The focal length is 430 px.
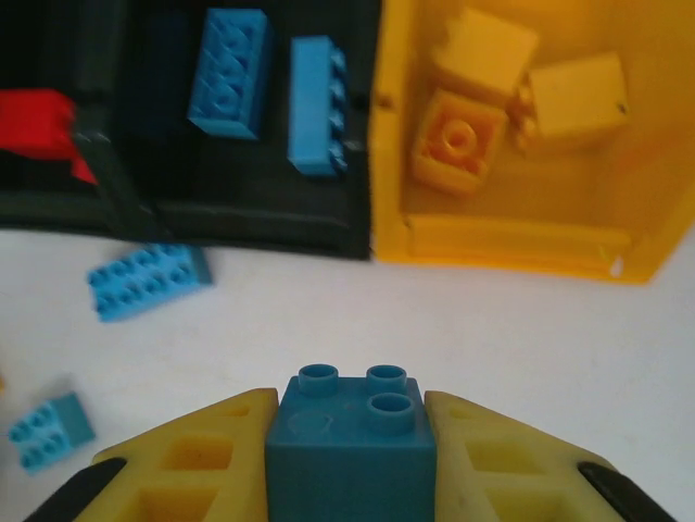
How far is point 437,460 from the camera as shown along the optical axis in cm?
6.6

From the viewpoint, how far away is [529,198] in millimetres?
219

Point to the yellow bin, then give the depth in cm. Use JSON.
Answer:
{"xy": [510, 241], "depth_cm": 18.3}

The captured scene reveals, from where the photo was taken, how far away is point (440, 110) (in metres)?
0.19

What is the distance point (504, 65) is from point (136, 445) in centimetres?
20.6

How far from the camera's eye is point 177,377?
0.811ft

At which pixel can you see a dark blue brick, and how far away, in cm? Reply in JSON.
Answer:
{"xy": [350, 462], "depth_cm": 7.0}

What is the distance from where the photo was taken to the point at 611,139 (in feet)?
0.66

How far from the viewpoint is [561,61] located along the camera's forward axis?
0.22m

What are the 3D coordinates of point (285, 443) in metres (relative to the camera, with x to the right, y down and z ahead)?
(-0.010, 0.030, 0.069)

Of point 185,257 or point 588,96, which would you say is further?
point 185,257

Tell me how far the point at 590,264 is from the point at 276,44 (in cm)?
20.6

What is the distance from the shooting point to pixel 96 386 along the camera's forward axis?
10.06 inches

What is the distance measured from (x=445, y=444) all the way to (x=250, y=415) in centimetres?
3.5

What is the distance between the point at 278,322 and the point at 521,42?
0.608 feet

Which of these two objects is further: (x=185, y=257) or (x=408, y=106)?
(x=185, y=257)

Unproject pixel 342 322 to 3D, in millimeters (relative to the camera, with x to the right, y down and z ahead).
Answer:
(-2, 33, 233)

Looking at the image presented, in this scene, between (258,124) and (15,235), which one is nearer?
(258,124)

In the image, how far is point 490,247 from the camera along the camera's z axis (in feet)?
0.61
